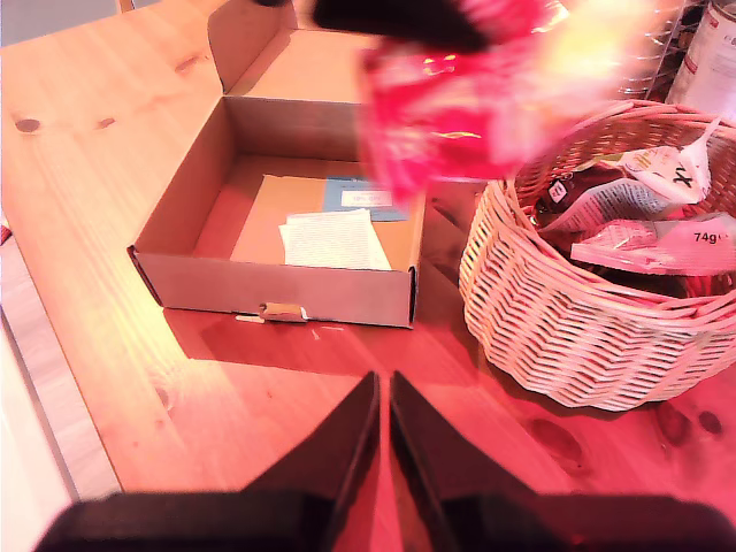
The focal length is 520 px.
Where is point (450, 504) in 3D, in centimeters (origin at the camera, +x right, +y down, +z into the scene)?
(1.0, 3.0, 7.0)

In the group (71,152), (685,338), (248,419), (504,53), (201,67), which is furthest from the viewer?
(201,67)

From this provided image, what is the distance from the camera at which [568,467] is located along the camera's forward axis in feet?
1.076

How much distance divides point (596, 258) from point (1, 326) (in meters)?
0.427

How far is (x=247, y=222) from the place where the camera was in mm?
468

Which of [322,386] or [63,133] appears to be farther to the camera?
[63,133]

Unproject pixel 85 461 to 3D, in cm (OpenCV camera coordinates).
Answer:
(-18.5, 11.7, 33.3)

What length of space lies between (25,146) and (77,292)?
0.764ft

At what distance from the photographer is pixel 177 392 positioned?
36.4 centimetres

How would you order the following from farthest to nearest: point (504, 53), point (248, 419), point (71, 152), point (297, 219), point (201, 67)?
point (201, 67) → point (71, 152) → point (297, 219) → point (248, 419) → point (504, 53)

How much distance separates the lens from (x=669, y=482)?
1.055 feet

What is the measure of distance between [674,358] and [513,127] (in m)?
0.151

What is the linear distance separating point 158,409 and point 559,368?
0.263m

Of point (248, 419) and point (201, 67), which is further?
point (201, 67)

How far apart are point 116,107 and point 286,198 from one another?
10.34 inches

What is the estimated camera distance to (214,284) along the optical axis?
36.9 centimetres

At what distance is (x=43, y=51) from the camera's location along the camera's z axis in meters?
0.680

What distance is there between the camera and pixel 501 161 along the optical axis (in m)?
0.220

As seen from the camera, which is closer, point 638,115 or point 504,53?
point 504,53

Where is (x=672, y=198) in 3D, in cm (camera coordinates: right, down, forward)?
(15.8, -4.3, 27.9)

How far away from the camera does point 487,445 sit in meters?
0.338

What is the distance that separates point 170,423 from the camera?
0.350 m

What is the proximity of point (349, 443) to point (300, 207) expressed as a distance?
1.323 ft
